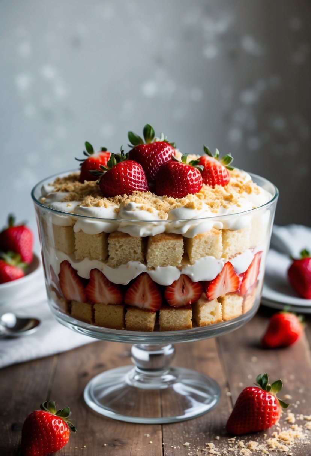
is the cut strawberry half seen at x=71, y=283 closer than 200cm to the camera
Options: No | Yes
Yes
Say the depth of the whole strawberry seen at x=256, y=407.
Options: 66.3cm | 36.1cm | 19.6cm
66.3cm
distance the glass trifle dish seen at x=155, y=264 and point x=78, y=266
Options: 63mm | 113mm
63mm
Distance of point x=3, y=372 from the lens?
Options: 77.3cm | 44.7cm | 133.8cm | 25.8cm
77.3cm
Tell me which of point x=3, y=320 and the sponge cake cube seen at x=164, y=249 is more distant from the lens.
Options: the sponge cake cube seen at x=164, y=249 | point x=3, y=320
point x=3, y=320
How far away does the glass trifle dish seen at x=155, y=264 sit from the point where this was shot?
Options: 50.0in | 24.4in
24.4in
